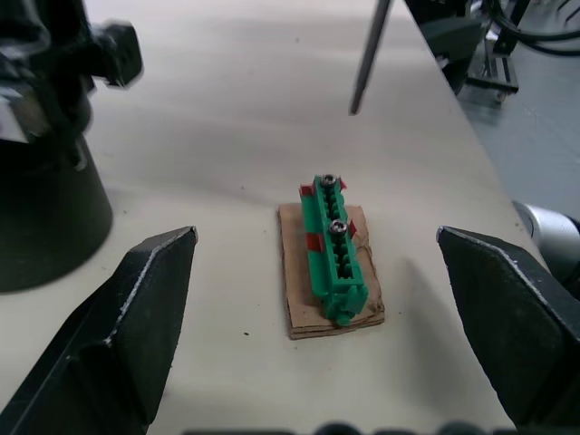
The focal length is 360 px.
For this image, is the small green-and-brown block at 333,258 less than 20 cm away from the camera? yes
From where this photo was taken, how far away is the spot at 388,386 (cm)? 8.9
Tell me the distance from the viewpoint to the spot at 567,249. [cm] 26.0
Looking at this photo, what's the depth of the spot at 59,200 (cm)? 9.2
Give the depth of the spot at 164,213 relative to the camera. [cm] 12.7
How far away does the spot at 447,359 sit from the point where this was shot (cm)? 9.5
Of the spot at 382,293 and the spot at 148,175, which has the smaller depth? spot at 382,293
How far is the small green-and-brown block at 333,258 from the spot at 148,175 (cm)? 8.6
